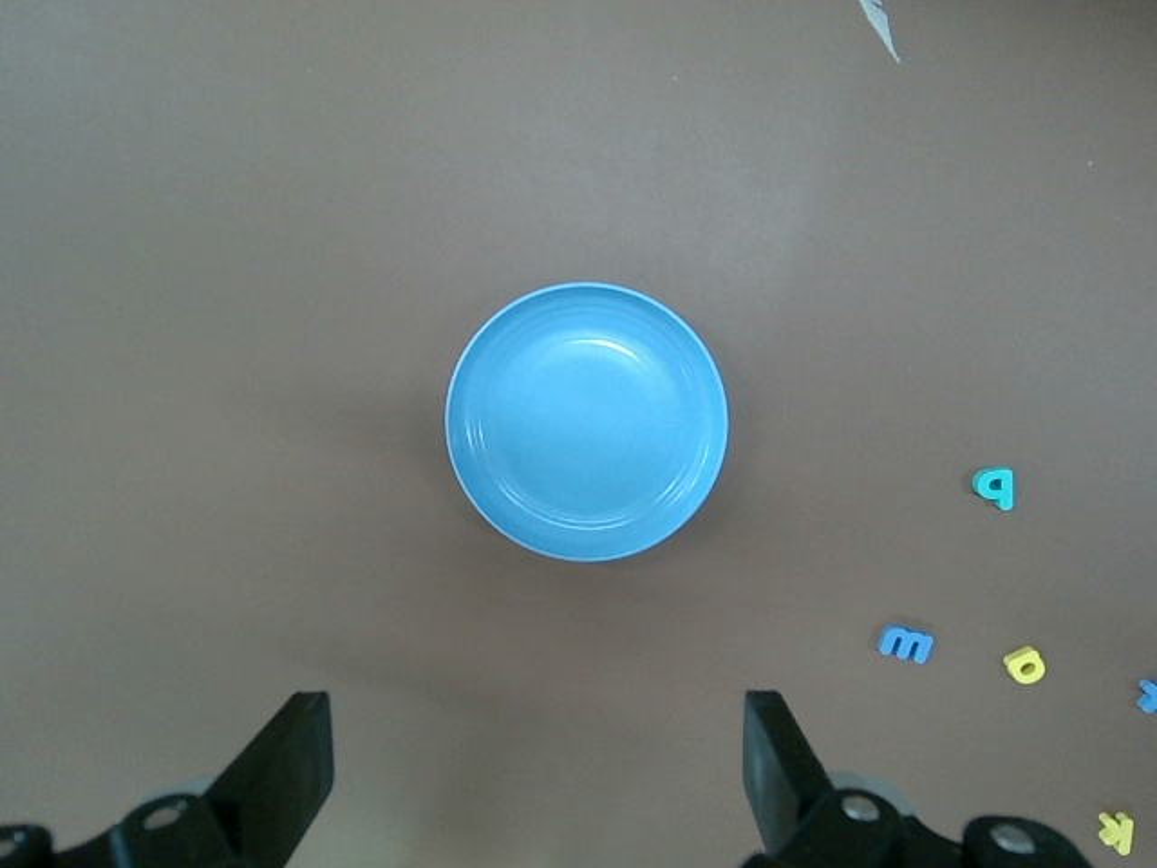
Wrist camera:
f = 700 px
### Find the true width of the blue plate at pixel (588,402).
about 20 centimeters

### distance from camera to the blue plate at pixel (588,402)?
about 50 centimeters

